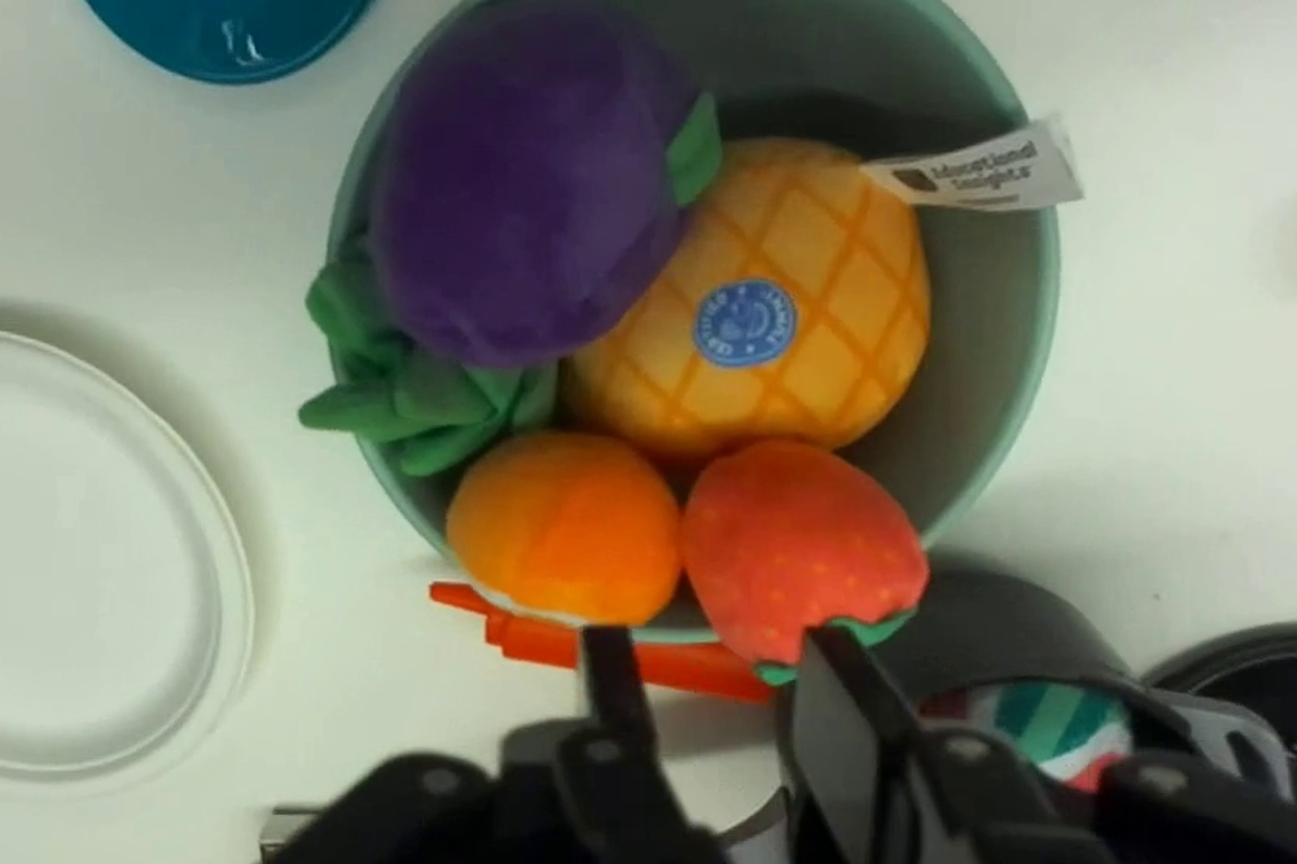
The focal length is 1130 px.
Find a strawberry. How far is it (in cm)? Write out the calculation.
Position in the image: (798, 540)
Edges: (692, 590), (891, 497)
Size in the image = sqrt((891 - 692)^2 + (590 - 497)^2) = 220 px
Physical size: about 4.8 cm
Depth = focal length * physical size / size in the image = 1130 * 4.8 / 220 = 24.7 cm
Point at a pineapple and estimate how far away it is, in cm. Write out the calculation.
Position in the image: (812, 285)
Edges: (677, 457), (877, 186)
Size in the image = sqrt((877 - 677)^2 + (457 - 186)^2) = 337 px
Physical size: about 7.7 cm
Depth = focal length * physical size / size in the image = 1130 * 7.7 / 337 = 25.8 cm
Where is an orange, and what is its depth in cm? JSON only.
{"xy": [560, 526], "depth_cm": 25.9}
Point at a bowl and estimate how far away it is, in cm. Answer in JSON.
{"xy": [993, 309], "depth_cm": 26.9}
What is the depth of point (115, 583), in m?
0.403
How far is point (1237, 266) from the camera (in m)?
0.326
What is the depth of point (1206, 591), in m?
0.363
